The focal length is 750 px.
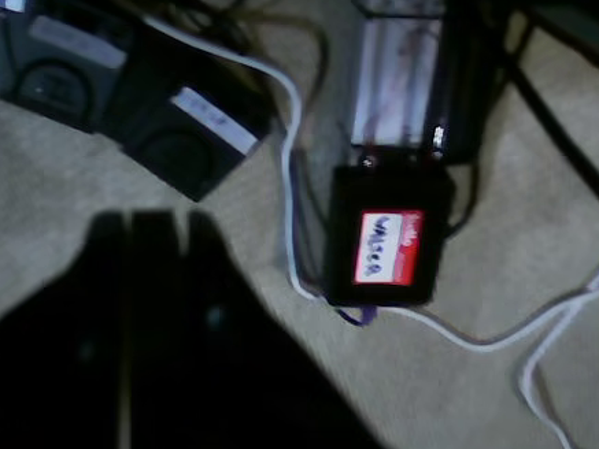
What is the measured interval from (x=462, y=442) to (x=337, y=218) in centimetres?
42.6

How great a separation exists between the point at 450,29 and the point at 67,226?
15.94 inches

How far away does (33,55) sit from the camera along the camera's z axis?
62.5 cm

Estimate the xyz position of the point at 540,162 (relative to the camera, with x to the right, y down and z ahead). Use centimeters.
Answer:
(22.5, -5.6, 79.1)

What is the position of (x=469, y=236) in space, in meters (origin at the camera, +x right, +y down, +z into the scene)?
(0.168, 0.015, 0.821)

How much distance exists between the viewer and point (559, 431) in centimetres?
96.0

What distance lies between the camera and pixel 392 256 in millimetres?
692

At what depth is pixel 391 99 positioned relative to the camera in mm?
641

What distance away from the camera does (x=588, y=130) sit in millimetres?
782

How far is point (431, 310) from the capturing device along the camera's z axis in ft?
2.824

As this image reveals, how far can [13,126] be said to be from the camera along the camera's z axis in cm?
70.1

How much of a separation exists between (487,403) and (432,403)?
2.49 inches

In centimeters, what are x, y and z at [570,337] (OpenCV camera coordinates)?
(29.3, 12.9, 89.3)

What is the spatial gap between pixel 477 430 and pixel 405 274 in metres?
0.345

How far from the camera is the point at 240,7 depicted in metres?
0.660

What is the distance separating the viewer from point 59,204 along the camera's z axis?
2.437ft

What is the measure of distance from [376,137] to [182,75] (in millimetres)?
170

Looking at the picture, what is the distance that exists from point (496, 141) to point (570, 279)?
0.188 metres
